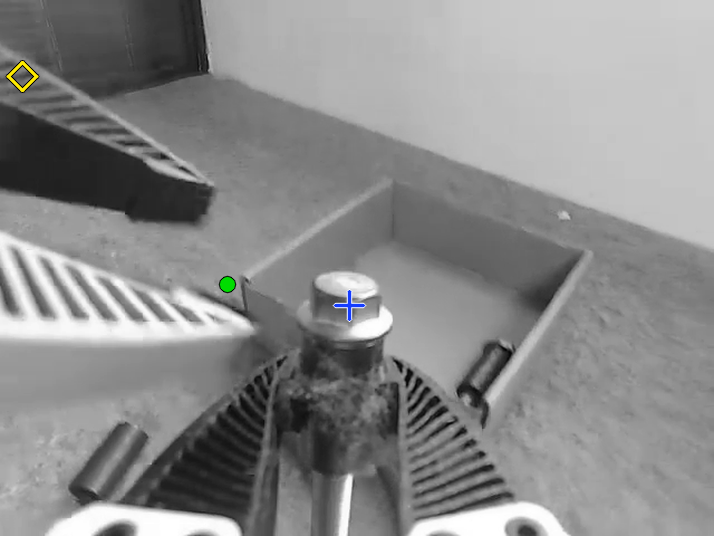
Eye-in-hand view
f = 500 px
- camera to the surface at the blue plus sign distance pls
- 100 mm
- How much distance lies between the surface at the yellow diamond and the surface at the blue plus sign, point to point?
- 84 mm
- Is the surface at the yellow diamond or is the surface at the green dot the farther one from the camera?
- the surface at the green dot
